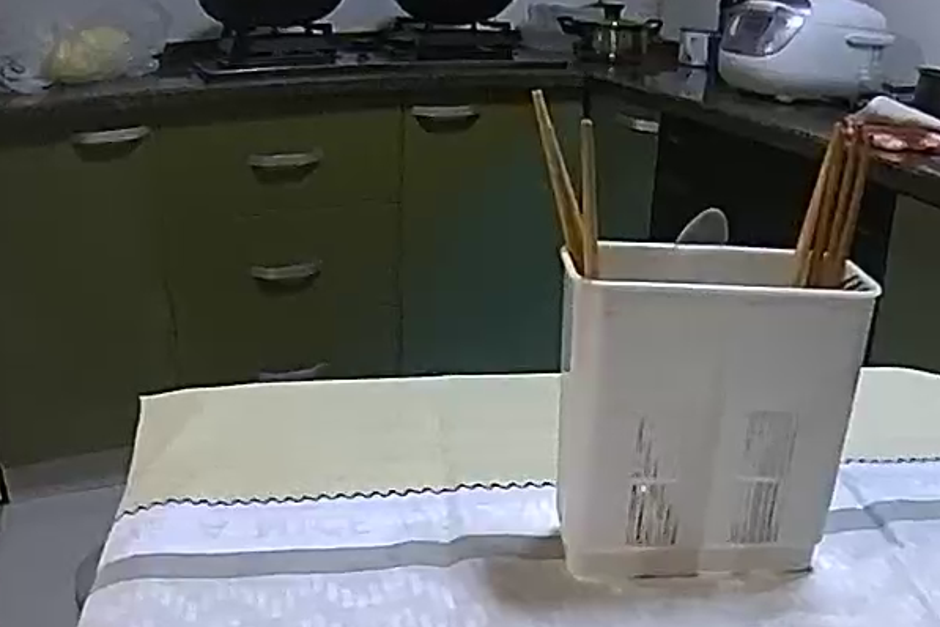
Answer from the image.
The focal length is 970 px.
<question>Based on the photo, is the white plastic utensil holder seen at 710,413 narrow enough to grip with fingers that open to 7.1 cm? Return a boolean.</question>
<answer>False</answer>
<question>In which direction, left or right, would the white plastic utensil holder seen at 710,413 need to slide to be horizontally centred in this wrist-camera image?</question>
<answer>Left.</answer>
